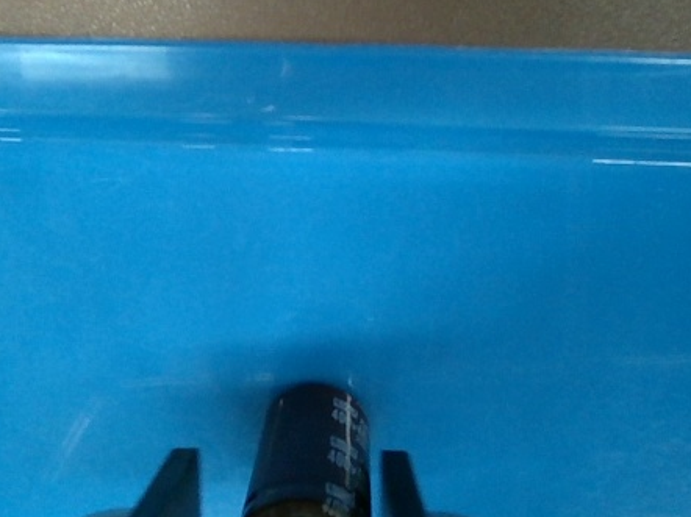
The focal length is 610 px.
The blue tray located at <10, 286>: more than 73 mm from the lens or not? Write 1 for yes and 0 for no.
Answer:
1
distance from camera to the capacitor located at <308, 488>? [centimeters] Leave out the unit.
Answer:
12.8
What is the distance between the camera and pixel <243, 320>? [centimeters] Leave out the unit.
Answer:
16.1
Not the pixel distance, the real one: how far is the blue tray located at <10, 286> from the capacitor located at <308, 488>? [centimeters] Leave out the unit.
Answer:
9.7
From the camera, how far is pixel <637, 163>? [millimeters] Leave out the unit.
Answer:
143
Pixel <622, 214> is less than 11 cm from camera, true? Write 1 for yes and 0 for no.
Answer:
0
